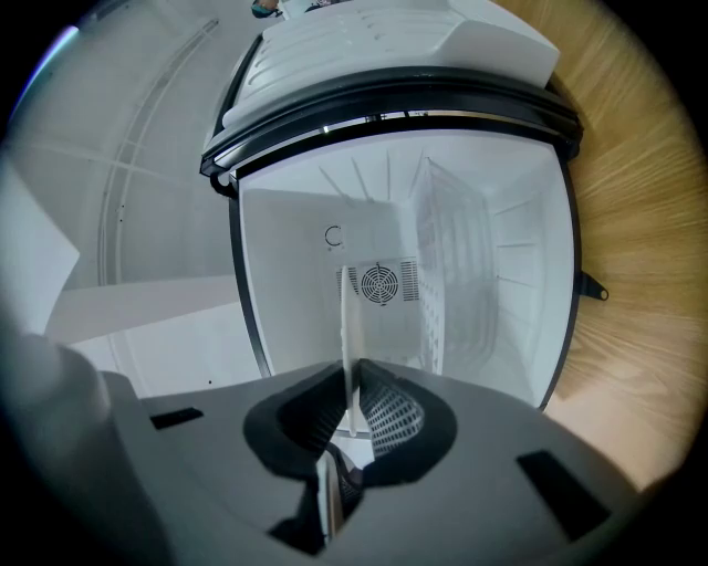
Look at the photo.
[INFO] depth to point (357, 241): 35 centimeters.
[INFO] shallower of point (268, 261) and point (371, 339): Point (268, 261).
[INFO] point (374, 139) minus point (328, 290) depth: -25 centimeters.
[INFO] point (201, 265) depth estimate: 187 centimeters.
